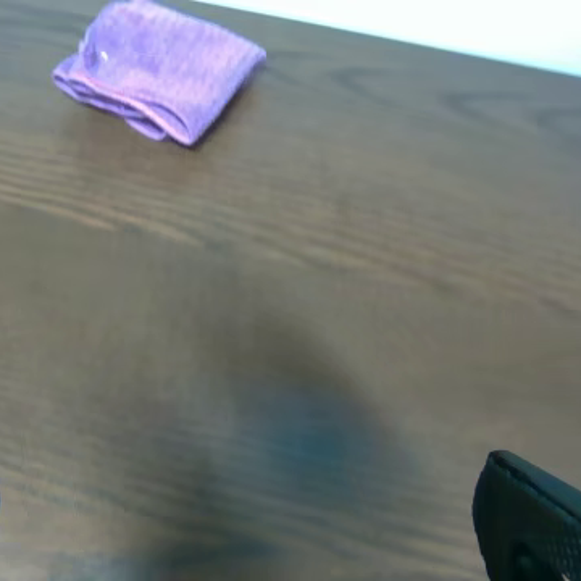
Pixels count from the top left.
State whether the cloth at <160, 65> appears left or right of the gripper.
left

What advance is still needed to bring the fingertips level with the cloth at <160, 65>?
15.1 inches

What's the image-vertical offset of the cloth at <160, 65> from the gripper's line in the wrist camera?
up by 2.0 inches

